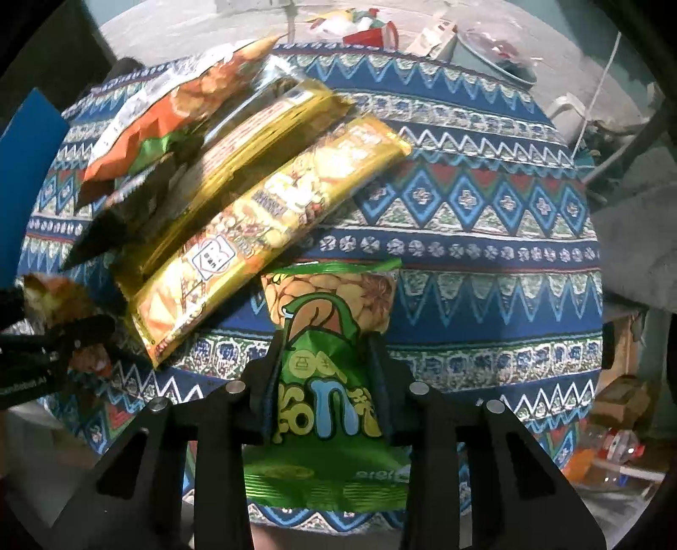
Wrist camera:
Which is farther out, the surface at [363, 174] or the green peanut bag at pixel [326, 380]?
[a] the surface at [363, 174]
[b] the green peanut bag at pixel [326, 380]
a

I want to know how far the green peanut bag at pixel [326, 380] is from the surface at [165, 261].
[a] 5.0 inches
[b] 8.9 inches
a

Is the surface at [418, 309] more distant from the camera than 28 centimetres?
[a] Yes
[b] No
b

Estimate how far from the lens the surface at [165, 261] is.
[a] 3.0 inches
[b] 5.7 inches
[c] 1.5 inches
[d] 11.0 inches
b

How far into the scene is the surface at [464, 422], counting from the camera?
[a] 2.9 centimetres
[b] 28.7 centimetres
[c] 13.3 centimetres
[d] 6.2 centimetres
d

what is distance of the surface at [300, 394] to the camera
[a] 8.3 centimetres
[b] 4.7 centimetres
a

